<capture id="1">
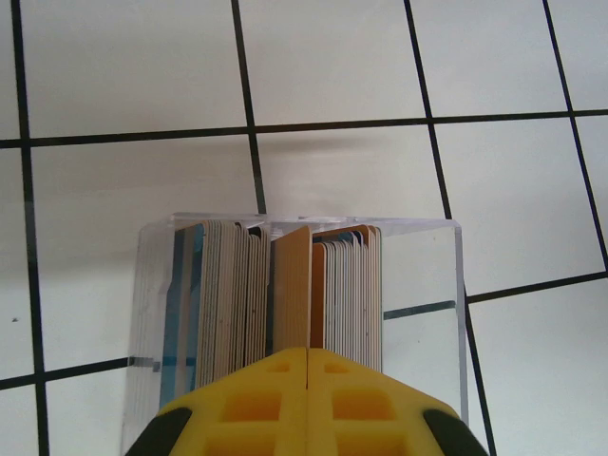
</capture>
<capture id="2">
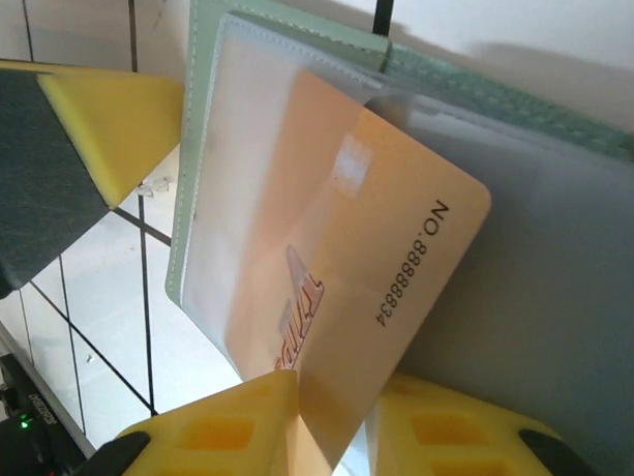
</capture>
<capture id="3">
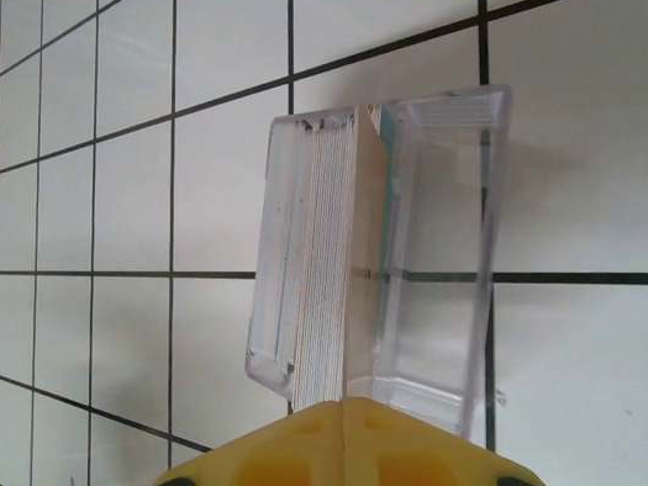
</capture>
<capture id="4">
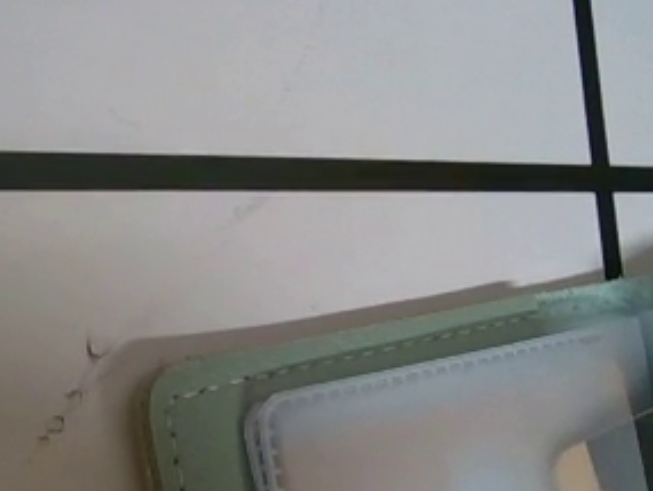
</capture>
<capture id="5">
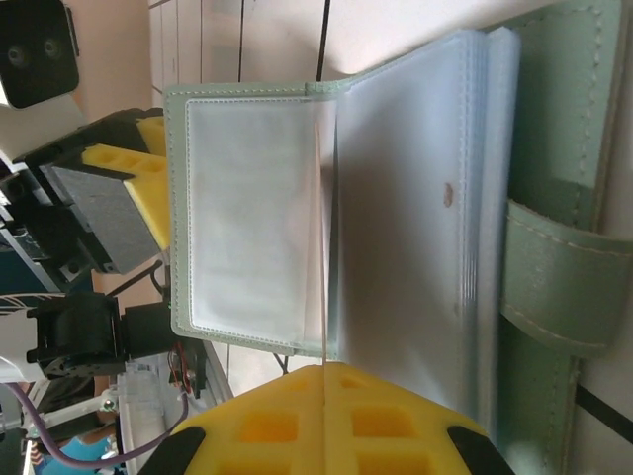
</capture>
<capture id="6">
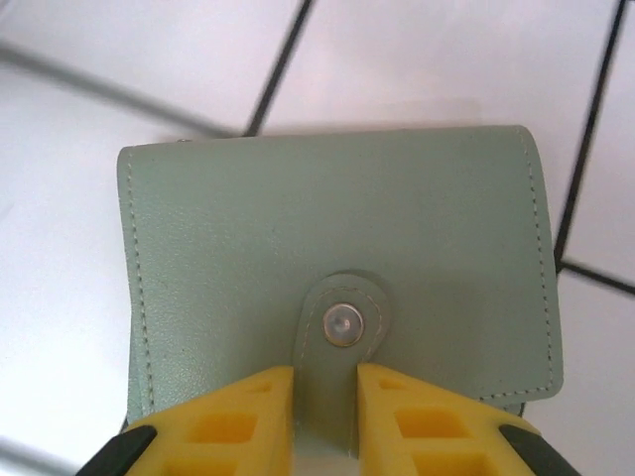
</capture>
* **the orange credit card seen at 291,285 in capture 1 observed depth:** 0.11 m
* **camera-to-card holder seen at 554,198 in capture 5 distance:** 0.08 m
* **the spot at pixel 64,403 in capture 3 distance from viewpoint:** 0.39 m
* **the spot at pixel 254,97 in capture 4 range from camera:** 0.11 m
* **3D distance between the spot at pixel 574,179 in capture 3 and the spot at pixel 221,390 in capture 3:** 0.21 m
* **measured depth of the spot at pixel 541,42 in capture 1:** 0.23 m
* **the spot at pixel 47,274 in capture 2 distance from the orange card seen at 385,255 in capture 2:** 0.28 m
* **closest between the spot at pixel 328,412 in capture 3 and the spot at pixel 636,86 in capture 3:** The spot at pixel 328,412 in capture 3
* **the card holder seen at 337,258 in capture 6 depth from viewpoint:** 0.10 m
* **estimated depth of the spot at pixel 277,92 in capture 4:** 0.11 m
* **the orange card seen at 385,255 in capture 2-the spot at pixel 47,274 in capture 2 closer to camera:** The orange card seen at 385,255 in capture 2
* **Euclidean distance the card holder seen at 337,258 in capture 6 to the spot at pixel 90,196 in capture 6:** 0.07 m
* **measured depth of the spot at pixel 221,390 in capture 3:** 0.27 m
